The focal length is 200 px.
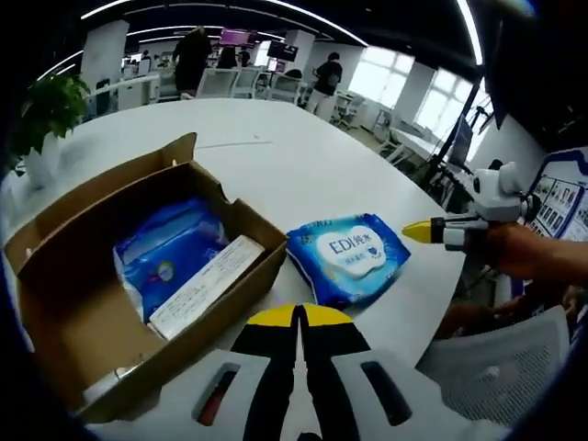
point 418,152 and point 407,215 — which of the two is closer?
point 407,215

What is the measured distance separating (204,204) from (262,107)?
798mm

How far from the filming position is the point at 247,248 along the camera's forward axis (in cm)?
16.7

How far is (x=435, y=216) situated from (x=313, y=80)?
363.2 centimetres

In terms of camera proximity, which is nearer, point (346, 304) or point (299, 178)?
point (346, 304)

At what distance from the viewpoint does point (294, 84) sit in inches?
102.75

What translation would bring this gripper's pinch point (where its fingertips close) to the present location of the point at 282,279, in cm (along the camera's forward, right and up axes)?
(10.0, -2.0, -2.2)

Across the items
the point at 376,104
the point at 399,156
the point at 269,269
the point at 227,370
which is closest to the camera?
the point at 227,370

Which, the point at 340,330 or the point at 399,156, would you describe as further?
the point at 399,156

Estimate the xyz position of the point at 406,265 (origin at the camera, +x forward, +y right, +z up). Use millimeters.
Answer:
(298, 184, -80)

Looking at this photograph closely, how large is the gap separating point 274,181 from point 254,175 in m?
0.041

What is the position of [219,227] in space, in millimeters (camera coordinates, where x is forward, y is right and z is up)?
(192, -86, -9)

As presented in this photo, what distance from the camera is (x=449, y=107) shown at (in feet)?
9.692

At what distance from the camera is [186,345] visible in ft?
0.322

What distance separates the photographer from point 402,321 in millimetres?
216

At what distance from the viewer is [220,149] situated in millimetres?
407

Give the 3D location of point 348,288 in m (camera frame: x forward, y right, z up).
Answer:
(0.198, 0.052, -0.076)

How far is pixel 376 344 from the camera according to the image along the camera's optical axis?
18.6 centimetres

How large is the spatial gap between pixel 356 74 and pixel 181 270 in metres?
6.294

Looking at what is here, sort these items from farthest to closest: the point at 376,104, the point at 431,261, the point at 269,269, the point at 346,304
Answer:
the point at 376,104, the point at 431,261, the point at 346,304, the point at 269,269

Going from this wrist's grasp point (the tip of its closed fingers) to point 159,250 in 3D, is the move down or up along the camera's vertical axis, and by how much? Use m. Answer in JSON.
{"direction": "up", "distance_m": 0.024}

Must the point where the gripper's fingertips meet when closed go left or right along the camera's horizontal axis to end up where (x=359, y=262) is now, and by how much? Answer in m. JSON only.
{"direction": "right", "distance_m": 0.075}

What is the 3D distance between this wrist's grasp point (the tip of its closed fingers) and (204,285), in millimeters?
71

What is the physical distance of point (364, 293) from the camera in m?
0.202

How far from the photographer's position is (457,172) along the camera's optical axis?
670 mm

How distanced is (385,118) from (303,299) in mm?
5162

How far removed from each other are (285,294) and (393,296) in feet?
0.520
